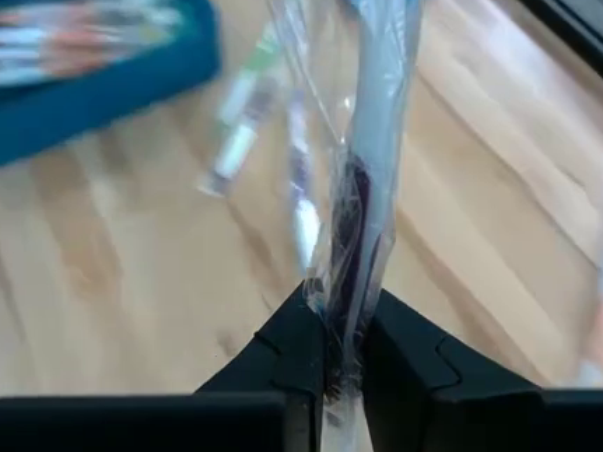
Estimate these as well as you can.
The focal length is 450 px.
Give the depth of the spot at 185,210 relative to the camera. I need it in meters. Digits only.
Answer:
0.384
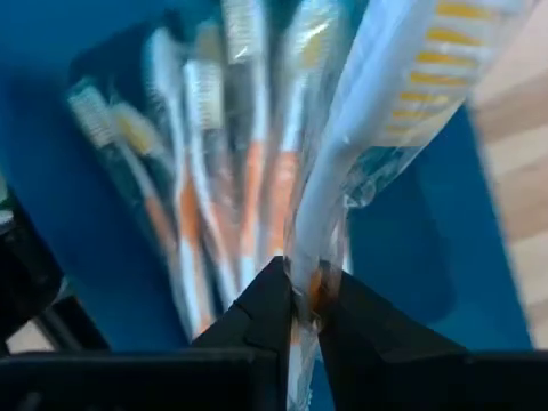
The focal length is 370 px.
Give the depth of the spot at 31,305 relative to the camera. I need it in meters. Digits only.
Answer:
0.177
